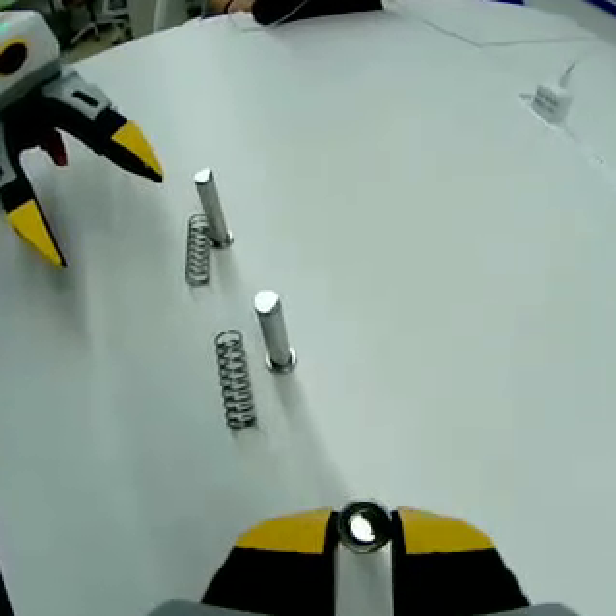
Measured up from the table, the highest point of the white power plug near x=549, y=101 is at 4.0 centimetres.
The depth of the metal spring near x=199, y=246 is 24.9 centimetres.
